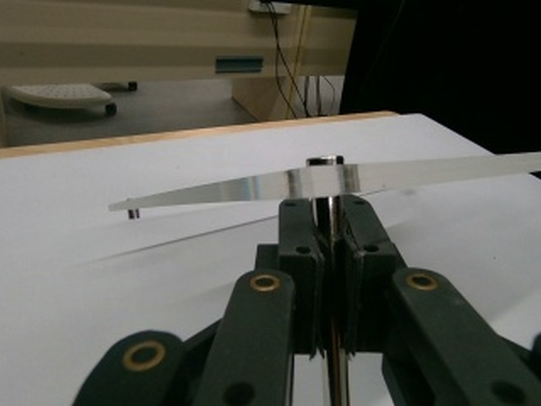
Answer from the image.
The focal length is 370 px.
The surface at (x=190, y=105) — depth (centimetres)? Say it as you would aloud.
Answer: One hundred ninety-six centimetres
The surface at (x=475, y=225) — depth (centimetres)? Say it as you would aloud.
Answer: Thirty-nine centimetres
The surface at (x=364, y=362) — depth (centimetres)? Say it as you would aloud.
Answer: Twenty-four centimetres
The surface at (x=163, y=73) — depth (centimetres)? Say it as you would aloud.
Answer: One hundred thirty-nine centimetres
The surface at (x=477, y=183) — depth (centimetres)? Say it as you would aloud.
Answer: Forty-six centimetres
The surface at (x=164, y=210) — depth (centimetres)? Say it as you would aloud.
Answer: Thirty-four centimetres
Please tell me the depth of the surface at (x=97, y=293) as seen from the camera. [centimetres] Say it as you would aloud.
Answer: Twenty-six centimetres
